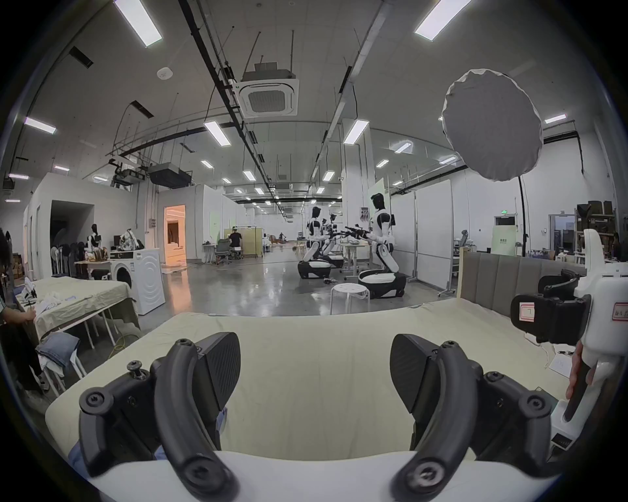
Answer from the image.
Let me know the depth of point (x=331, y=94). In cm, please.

About 426.5 centimetres.

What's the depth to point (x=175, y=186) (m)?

About 5.648 metres.

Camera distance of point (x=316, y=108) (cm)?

About 499.5 centimetres.

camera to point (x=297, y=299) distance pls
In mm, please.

About 2819 millimetres.

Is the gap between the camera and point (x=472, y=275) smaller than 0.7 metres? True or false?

False.

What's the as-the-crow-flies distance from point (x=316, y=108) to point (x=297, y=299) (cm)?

About 593.0 centimetres.

